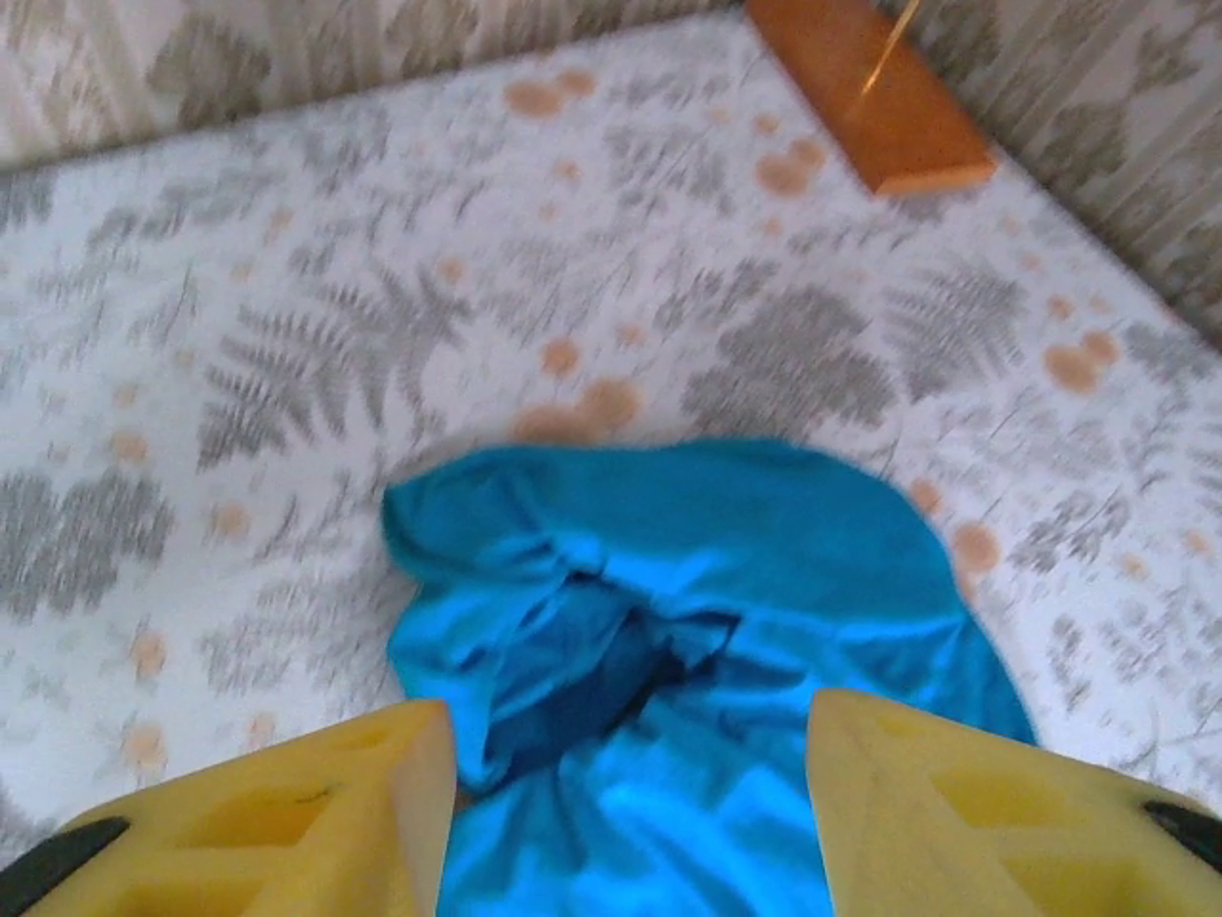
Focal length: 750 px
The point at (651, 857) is 0.05 m above the work surface.
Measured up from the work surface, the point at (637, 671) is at 0.03 m.
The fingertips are 0.24 m off the work surface.
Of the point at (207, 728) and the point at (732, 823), the point at (207, 728) is lower.
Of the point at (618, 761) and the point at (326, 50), the point at (618, 761) is higher.
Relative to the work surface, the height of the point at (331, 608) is 0.00 m.
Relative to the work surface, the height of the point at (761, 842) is 0.06 m.
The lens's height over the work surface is 0.33 m.
